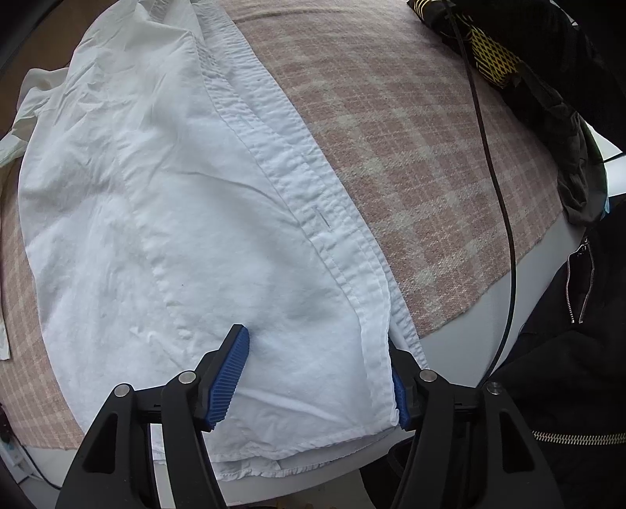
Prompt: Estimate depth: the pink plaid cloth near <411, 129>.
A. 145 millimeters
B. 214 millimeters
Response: A. 145 millimeters

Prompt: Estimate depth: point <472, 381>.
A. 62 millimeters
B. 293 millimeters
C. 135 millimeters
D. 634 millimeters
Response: C. 135 millimeters

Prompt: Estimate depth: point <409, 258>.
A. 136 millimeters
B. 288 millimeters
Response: A. 136 millimeters

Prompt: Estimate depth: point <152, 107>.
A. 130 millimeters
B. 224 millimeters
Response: A. 130 millimeters

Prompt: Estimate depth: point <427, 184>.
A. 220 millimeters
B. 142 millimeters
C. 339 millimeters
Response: B. 142 millimeters

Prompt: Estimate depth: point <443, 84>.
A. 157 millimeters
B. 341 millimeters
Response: A. 157 millimeters

